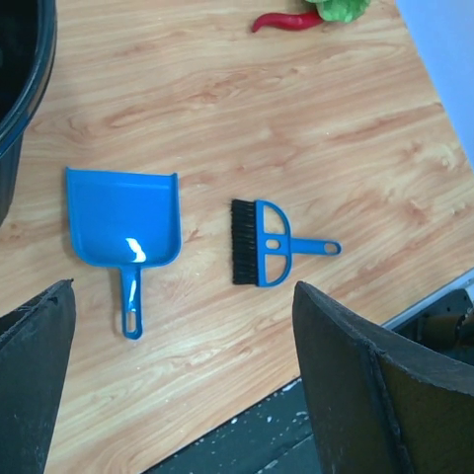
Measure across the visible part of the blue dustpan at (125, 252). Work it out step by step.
Physical size ≈ 18.1 cm
Edge pixels: (121, 173), (131, 337)
Size in the image = √((131 − 121)² + (337 − 173)²) = 164 px
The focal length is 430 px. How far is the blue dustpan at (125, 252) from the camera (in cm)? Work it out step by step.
Depth = focal length × physical size / size in the image = 430 × 18.1 / 164 = 47.5 cm
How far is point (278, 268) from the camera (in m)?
0.530
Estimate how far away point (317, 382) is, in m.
0.118
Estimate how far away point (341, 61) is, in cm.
63.8
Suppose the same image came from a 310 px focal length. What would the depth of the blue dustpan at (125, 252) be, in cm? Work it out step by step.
Depth = focal length × physical size / size in the image = 310 × 18.1 / 164 = 34.2 cm
